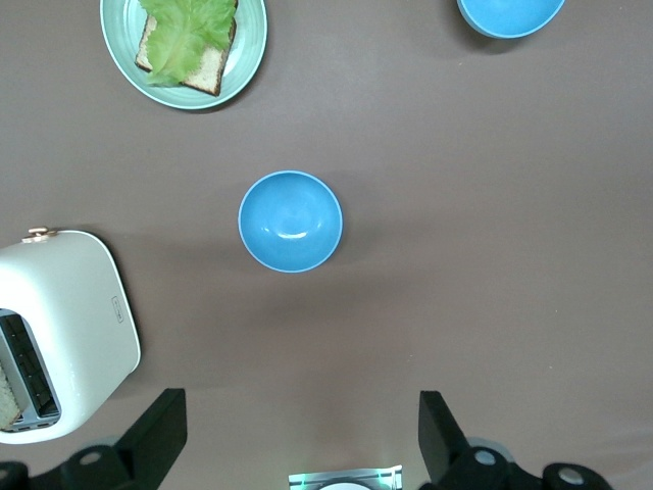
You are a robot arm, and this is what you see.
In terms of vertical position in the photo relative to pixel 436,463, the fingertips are further up.
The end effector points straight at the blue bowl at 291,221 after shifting 4.4 centimeters to the left and 6.7 centimeters up.
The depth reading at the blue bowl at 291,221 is 55.0 centimeters.
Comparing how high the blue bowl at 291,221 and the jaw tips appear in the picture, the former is higher.
